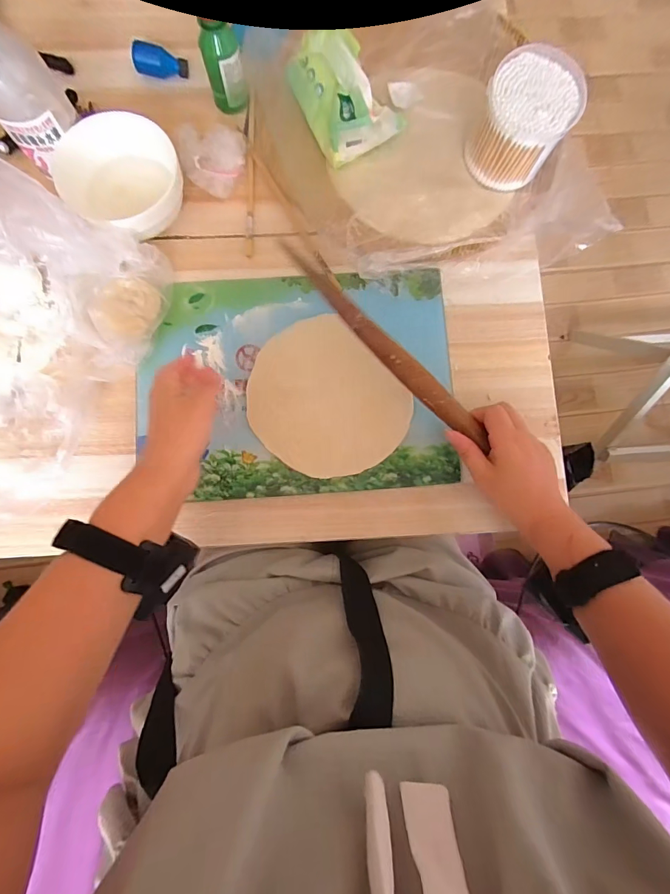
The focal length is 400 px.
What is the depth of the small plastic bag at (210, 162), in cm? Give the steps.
Opposite edges: (217, 124), (217, 199)
True span ≈ 8.4 cm
Span in the image = 199 − 124 = 75 px
Distance from the camera = focal length × true span / span in the image = 400 × 8.4 / 75 = 44.8 cm
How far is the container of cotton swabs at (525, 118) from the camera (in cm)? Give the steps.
Opposite edges: (569, 55), (473, 177)
True span ≈ 16.8 cm
Span in the image = √((569 − 473)² + (177 − 55)²) = 155 px
Distance from the camera = focal length × true span / span in the image = 400 × 16.8 / 155 = 43.4 cm
